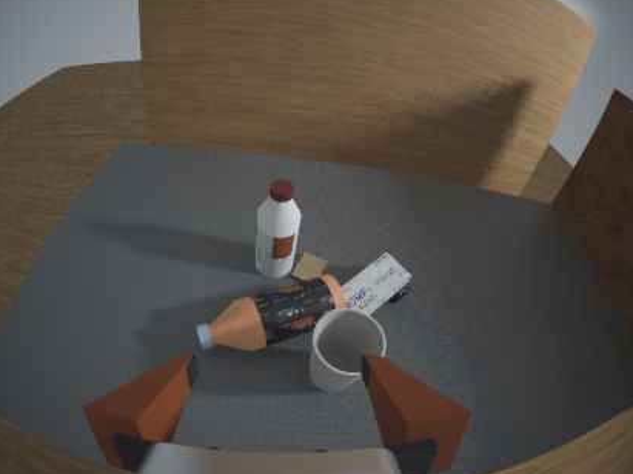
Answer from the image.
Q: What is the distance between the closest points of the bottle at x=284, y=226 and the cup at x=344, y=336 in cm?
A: about 13 cm
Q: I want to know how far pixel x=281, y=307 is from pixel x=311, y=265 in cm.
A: about 14 cm
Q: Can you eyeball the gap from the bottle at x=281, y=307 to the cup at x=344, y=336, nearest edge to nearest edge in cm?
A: about 2 cm
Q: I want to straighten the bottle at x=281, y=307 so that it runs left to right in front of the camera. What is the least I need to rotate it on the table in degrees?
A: about 26 deg
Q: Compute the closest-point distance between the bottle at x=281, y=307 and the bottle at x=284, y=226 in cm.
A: about 4 cm
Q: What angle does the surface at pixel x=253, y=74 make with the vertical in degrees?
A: about 0 deg
